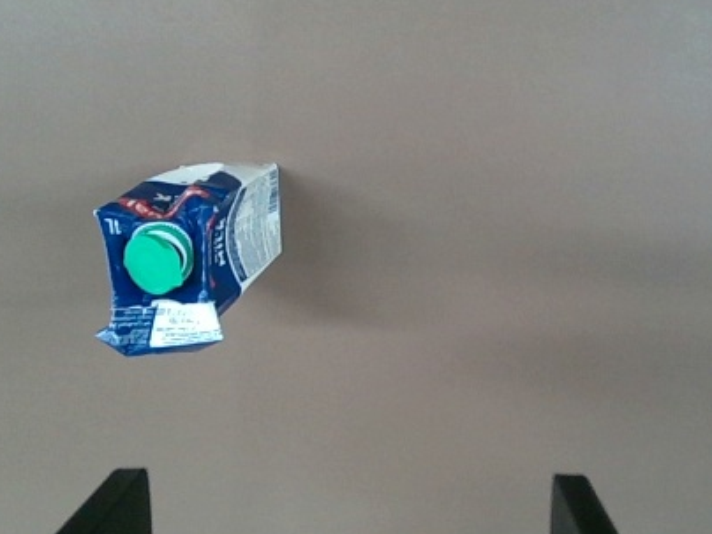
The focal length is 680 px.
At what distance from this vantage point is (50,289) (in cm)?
55.3

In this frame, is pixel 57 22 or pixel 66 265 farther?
pixel 66 265

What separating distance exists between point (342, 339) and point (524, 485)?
205 mm

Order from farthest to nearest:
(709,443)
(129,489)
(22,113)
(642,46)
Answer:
1. (709,443)
2. (22,113)
3. (642,46)
4. (129,489)

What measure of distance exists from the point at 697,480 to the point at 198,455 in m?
0.430

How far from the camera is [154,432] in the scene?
1.919ft

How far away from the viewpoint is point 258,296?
54.8 cm

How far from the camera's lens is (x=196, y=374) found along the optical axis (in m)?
0.569

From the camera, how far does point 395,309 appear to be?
54.6cm

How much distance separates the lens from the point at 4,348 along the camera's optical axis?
22.39 inches

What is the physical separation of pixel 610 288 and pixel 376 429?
225 mm

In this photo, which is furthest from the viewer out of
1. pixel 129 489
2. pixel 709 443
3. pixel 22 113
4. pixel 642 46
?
pixel 709 443

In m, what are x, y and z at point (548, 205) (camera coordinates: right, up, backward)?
(0.149, 0.048, -0.517)

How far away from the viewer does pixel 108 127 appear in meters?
0.516

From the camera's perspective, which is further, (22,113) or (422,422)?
(422,422)

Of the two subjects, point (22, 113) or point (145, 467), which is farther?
point (145, 467)

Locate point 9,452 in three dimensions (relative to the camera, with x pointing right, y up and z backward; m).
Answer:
(-0.289, -0.155, -0.595)

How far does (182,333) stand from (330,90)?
23.5cm

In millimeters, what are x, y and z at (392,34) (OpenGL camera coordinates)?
(26, 169, -488)

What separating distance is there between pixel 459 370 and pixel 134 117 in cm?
32.0

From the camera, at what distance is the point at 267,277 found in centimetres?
54.3

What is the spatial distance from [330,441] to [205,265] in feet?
0.934

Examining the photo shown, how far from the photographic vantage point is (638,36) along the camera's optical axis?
0.480 meters
